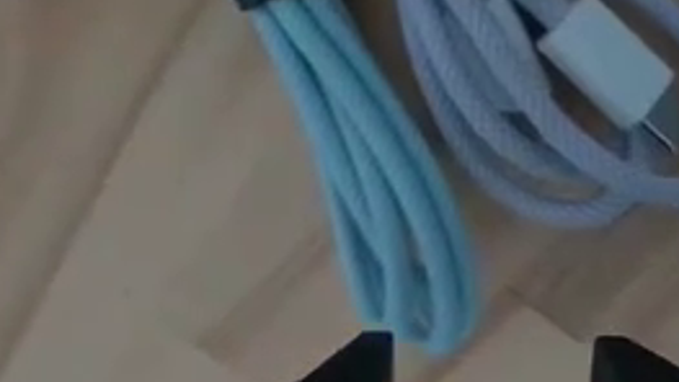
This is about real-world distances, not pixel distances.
Estimate the distance that separates point (x=654, y=24) and point (x=558, y=179). A rough figure will do. 1 inch.
Is it more than 2.6 inches from the camera to point (x=548, y=192)? Answer yes or no. Yes.
I need the actual distance from point (x=6, y=94) to point (x=548, y=192), not the on-screen one. A rough figure will do. 4 inches.
